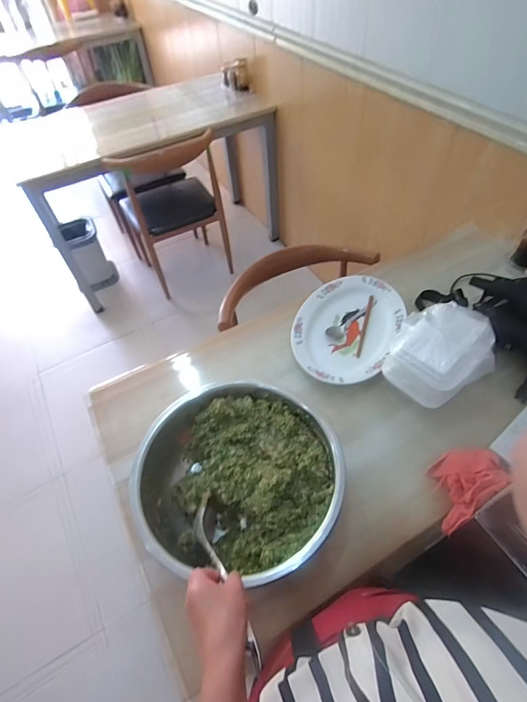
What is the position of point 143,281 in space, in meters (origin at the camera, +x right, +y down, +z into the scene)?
(-0.702, -0.404, 2.253)

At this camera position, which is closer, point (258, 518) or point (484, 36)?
point (258, 518)

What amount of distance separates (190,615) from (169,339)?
1.765m

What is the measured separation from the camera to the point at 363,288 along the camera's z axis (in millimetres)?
1003

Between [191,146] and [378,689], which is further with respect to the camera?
[191,146]

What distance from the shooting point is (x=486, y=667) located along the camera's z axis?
0.230 m

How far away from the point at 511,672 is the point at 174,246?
2.728m

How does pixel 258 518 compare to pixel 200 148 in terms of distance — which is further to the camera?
pixel 200 148

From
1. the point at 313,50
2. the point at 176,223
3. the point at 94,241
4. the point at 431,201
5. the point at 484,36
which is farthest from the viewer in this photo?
the point at 176,223

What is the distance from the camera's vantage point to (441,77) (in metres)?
1.166

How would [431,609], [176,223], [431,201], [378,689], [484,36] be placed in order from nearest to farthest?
[378,689], [431,609], [484,36], [431,201], [176,223]

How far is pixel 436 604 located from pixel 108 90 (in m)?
2.807

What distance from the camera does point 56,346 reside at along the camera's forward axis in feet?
6.642

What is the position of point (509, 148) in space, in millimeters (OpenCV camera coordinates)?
(685, -561, 1061)

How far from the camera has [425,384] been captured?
73.8 cm

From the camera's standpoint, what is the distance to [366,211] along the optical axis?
5.659 ft

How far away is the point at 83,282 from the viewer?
215.2 centimetres

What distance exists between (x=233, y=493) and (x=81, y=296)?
2.027 meters

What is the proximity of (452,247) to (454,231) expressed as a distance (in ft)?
0.209

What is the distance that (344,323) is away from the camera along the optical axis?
0.965 metres

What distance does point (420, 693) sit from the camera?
23.5 cm

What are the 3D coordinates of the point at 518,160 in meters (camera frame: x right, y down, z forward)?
(0.706, -0.526, 1.054)

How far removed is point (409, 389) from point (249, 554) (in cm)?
44.6
